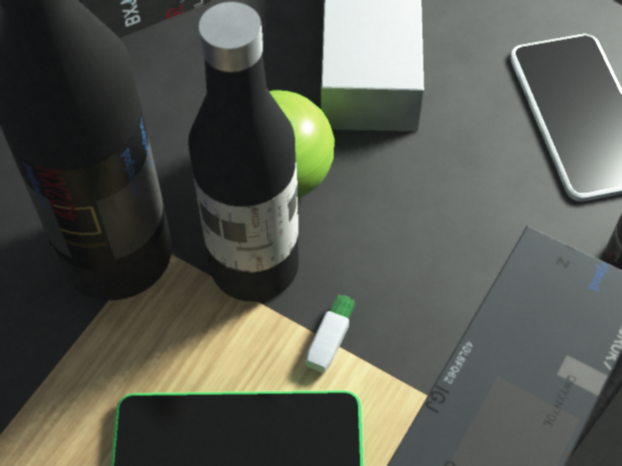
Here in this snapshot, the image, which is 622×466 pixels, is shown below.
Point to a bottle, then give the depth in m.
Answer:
(243,162), 0.562 m

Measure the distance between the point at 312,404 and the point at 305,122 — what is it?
0.598 ft

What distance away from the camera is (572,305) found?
0.444 meters

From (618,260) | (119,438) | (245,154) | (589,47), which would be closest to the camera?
(245,154)

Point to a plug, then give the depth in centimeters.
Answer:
(329, 335), 66.2 centimeters

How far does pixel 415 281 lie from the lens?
2.292ft

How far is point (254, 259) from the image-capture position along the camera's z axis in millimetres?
641

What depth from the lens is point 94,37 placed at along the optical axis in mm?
523

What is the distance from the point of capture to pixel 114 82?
0.537m

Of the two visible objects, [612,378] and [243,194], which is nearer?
[243,194]

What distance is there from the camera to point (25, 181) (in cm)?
59.4

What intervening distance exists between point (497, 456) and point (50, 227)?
329 millimetres

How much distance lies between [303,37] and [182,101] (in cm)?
11.0

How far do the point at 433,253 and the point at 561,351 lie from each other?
28.0cm

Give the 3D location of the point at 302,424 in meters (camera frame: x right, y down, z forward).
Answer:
(-0.005, 0.116, 0.635)

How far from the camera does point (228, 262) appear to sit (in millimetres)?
649

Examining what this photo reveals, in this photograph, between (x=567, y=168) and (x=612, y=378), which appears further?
(x=567, y=168)

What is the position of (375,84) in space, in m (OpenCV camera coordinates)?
(0.045, -0.102, 0.724)

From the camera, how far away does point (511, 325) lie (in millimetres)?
439
